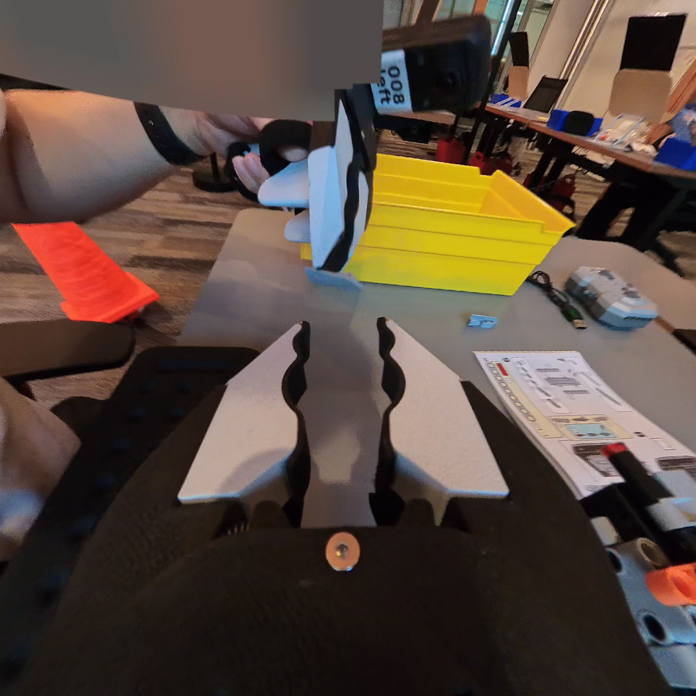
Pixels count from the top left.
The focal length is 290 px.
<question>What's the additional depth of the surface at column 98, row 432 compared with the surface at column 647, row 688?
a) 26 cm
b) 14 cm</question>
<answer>b)</answer>
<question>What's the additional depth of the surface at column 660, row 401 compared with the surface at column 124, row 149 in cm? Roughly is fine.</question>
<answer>4 cm</answer>
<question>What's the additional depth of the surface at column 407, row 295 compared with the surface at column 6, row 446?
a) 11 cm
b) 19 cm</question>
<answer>b)</answer>
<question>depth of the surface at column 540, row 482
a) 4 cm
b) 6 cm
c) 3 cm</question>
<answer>b)</answer>
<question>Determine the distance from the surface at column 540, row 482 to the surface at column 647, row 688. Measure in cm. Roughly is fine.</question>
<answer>3 cm</answer>
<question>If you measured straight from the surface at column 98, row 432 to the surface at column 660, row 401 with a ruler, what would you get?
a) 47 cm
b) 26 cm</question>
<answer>a)</answer>
